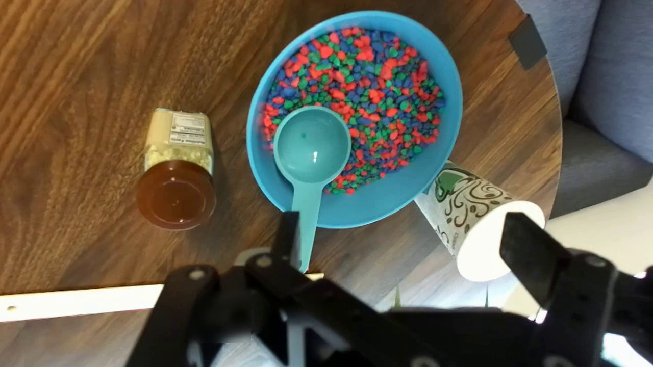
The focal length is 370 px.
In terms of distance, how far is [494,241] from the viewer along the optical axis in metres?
0.330

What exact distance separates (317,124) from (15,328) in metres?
0.350

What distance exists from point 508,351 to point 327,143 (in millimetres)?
243

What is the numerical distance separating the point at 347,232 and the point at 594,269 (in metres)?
0.322

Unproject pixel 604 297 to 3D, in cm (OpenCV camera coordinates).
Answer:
(6.7, 2.8, 9.2)

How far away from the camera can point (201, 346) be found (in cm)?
8.8

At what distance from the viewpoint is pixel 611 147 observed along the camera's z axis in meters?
1.363

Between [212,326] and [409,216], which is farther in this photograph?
[409,216]

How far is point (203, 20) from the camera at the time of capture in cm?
27.7

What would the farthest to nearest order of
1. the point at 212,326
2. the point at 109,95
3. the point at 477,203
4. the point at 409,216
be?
the point at 409,216 → the point at 477,203 → the point at 109,95 → the point at 212,326

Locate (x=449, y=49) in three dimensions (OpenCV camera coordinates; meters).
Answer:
(0.111, -0.126, 0.348)

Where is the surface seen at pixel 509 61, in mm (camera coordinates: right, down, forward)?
(180, -124, 374)

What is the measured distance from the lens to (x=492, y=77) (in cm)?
37.8

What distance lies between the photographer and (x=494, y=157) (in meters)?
0.436

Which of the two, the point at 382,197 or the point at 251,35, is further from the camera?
the point at 382,197

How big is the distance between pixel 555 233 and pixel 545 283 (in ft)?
5.044

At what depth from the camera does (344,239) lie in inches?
16.95

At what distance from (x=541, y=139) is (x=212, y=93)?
14.69 inches

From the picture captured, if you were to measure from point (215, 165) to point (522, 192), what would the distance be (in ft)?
1.257

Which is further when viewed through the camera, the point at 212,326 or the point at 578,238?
the point at 578,238

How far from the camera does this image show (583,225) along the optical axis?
1422mm

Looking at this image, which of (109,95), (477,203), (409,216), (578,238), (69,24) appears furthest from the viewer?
(578,238)

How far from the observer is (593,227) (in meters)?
1.402
